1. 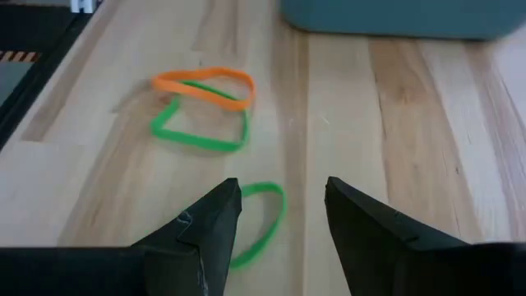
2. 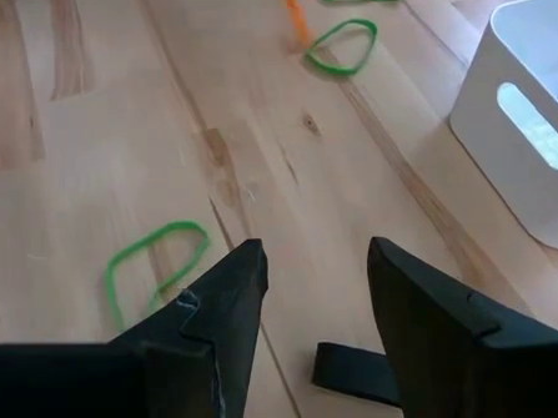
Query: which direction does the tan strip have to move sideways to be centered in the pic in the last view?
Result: Right
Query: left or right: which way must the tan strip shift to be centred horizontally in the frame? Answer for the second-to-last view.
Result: Left
